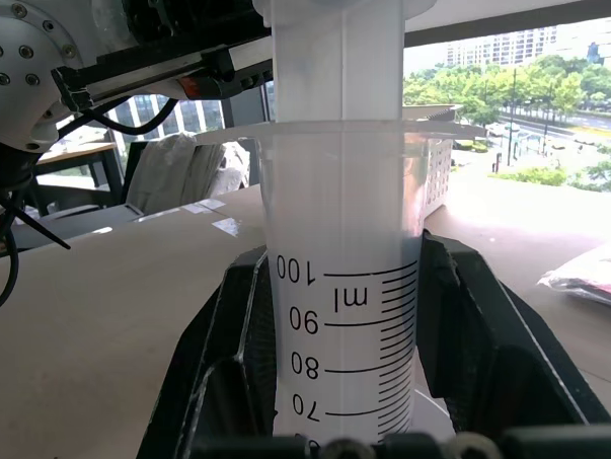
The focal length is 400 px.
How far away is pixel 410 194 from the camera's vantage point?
0.08m

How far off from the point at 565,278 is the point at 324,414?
32.8 centimetres

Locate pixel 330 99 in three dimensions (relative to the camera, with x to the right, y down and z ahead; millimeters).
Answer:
(5, -25, 77)

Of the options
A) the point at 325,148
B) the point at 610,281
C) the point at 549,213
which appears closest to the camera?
the point at 325,148

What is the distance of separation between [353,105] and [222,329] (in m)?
0.05

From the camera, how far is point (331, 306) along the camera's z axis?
3.11 inches

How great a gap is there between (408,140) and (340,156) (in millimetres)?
13

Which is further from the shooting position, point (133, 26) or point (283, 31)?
point (133, 26)

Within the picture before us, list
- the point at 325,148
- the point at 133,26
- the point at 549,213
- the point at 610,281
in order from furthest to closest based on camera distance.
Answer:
the point at 549,213 > the point at 610,281 > the point at 133,26 > the point at 325,148

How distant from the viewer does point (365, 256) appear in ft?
0.25

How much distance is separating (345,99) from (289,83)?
0.01 m

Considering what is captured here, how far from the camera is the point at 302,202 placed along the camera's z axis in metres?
0.08

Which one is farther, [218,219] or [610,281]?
[218,219]

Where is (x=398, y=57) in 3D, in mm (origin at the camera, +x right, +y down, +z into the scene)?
(18, -33, 77)

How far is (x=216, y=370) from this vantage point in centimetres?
6.1

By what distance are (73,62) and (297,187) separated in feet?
0.61

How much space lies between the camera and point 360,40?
75 millimetres

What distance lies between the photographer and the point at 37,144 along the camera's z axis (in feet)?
0.74

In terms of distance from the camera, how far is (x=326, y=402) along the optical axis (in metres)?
0.09

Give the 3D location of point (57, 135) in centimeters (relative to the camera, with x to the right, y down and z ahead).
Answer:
(-14.8, -5.6, 23.6)

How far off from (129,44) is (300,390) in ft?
0.57

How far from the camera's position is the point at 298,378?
0.285 feet

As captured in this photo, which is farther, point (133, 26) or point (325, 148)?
point (133, 26)
